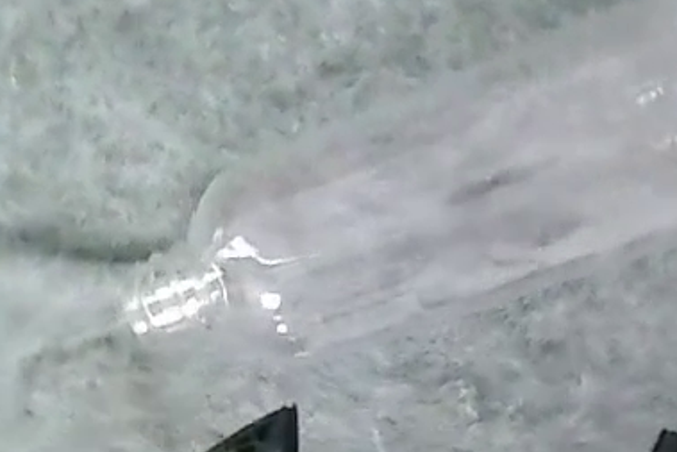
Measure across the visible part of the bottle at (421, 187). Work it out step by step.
Actual size ~ 4.8 cm
Endpoints: (392, 108), (467, 309)
Size in the image = sqrt((467 - 392)**2 + (309 - 108)**2) = 215 px
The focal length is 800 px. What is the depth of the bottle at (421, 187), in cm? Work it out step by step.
Depth = focal length * actual size / size in the image = 800 * 4.8 / 215 = 17.9 cm
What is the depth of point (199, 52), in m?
0.158
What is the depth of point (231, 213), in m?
0.173
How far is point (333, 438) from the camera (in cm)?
19.9
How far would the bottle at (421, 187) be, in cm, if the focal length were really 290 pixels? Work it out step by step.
Depth = focal length * actual size / size in the image = 290 * 4.8 / 215 = 6.5 cm
